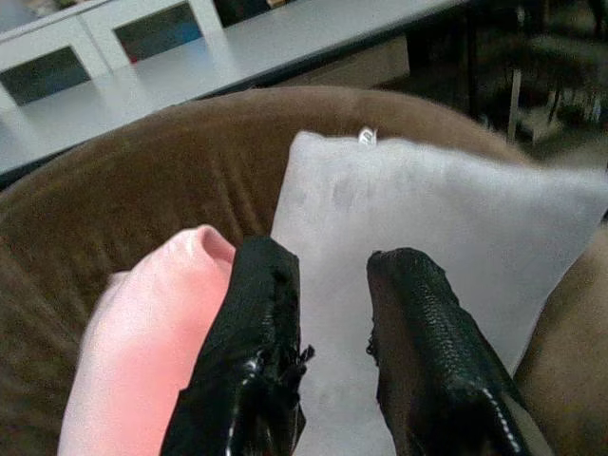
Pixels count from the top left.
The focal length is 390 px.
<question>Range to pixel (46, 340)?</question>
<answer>492 millimeters, roughly.</answer>
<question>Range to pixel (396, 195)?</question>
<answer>275 millimeters, roughly.</answer>
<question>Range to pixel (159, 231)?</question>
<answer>503 millimeters, roughly.</answer>
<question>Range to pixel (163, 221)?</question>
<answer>502 millimeters, roughly.</answer>
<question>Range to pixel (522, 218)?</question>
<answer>234 millimeters, roughly.</answer>
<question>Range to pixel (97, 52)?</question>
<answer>1116 millimeters, roughly.</answer>
